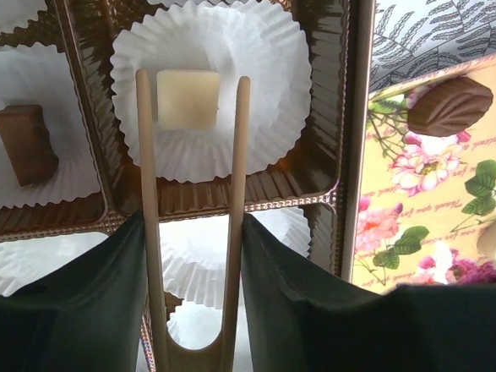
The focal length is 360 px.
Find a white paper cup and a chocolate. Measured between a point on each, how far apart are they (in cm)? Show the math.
White paper cup: pixel (240, 40), depth ≈ 15.7 cm
Chocolate: pixel (24, 133), depth ≈ 16.1 cm
Offset in the image plane ≈ 10.4 cm
Depth offset = 16.1 - 15.7 = 0.4 cm
Straight-line distance = √(offset in the image plane² + depth offset²) = √(10.4² + 0.4²) = 10.4 cm
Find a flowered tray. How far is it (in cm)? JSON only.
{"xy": [442, 183], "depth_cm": 20.4}
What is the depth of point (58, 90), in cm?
17.1
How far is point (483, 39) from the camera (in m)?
0.175
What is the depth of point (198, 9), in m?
0.141
